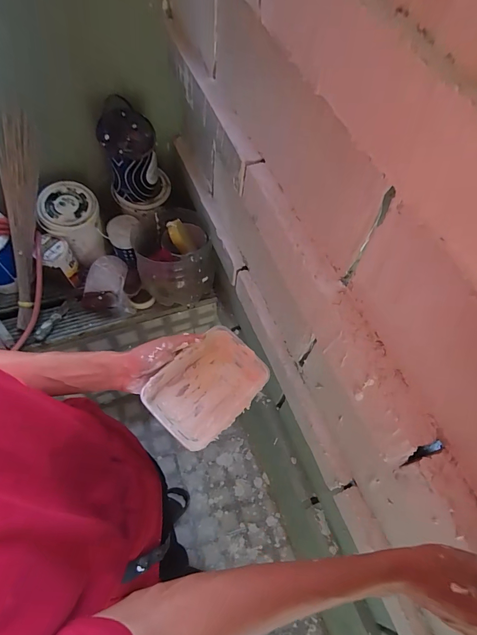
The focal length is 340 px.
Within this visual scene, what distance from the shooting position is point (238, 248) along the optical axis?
986mm

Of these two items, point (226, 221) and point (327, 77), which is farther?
point (226, 221)

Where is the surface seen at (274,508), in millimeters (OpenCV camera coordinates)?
(160, 836, 1280)

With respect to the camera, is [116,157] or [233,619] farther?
[116,157]

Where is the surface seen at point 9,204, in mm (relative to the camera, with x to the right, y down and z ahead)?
(-645, -285, 1056)

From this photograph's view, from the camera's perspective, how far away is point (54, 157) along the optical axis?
1170mm

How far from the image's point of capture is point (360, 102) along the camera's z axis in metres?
0.409

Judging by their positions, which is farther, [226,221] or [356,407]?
[226,221]

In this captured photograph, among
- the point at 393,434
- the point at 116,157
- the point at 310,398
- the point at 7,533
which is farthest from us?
the point at 116,157

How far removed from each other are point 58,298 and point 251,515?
1114 mm

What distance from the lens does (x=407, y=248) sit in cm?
45.2

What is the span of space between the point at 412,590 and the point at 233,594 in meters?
0.173

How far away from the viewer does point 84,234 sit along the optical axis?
1145 millimetres

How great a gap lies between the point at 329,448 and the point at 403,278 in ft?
1.274

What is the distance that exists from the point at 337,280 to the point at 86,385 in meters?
0.418

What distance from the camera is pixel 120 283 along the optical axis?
1.141m

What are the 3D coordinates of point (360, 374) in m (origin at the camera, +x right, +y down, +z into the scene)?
(0.188, 0.097, 0.502)

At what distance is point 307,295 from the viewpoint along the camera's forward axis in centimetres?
63.6

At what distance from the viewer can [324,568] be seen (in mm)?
293

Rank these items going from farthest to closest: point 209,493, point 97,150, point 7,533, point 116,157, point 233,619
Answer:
point 209,493 → point 97,150 → point 116,157 → point 233,619 → point 7,533

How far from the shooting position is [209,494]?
4.300 feet

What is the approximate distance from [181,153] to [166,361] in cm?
95.2

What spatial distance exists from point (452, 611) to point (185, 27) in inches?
48.89
